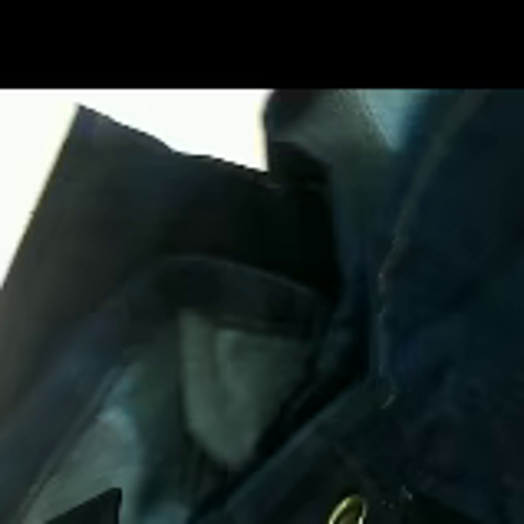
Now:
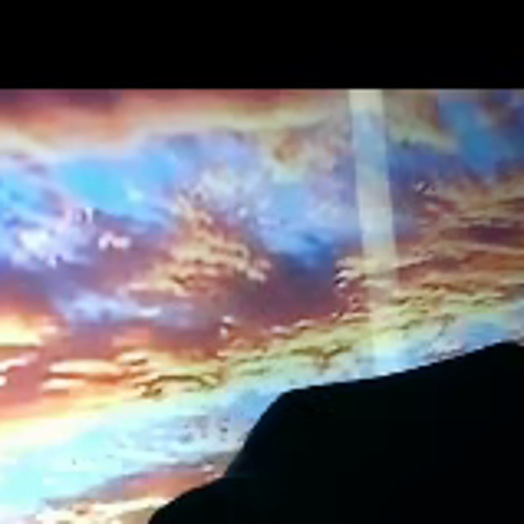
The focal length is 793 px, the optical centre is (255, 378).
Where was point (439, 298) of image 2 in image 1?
out of view
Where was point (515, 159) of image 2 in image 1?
out of view
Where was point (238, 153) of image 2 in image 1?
out of view
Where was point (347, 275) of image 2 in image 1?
out of view
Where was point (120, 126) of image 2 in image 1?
out of view
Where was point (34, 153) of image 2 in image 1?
out of view
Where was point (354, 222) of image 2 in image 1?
out of view
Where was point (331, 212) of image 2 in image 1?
out of view
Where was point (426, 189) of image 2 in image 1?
out of view
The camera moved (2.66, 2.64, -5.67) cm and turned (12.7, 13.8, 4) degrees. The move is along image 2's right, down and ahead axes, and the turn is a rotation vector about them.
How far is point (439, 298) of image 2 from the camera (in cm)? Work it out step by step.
In image 1: out of view, so can't triangulate
Depth ≈ 44.2 cm
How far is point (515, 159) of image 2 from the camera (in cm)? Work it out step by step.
In image 1: out of view, so can't triangulate
Depth ≈ 48.7 cm
